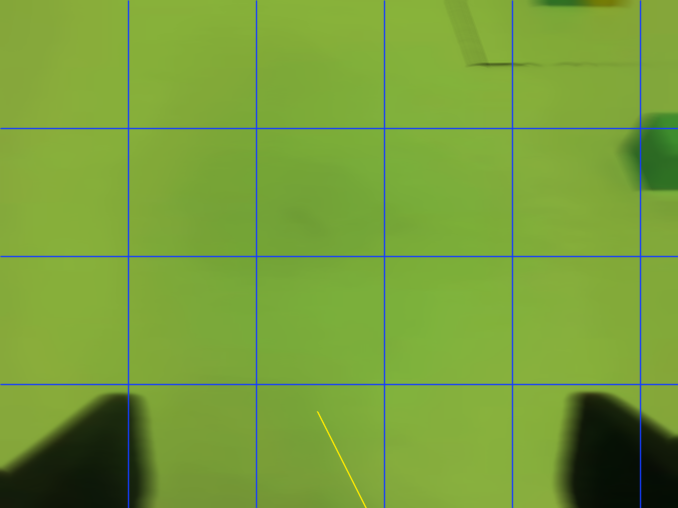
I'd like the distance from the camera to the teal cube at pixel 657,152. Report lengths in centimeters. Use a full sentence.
The image puts the teal cube at pixel 657,152 at a depth of 39.3 centimeters.

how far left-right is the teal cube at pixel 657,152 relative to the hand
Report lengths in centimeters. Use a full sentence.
Relative to the jaws, the side-to-side position of the teal cube at pixel 657,152 is 23.7 centimeters right.

